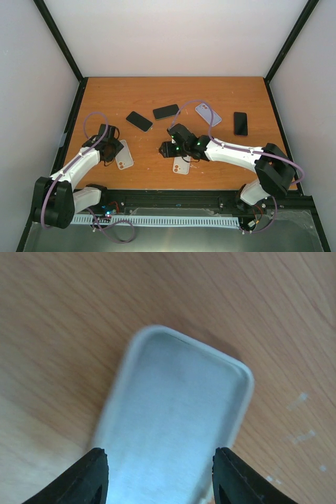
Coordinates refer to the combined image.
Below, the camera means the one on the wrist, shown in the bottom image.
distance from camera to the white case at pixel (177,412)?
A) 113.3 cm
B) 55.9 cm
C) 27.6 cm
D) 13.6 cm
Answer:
D) 13.6 cm
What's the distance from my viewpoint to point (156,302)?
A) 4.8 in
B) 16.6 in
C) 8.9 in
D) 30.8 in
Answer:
A) 4.8 in
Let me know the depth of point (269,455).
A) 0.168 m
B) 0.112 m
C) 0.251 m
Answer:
A) 0.168 m
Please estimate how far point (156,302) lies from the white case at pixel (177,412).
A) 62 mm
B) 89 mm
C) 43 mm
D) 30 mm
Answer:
A) 62 mm
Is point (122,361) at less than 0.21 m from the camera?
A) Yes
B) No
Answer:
A) Yes
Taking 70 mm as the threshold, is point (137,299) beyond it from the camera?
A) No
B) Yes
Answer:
B) Yes
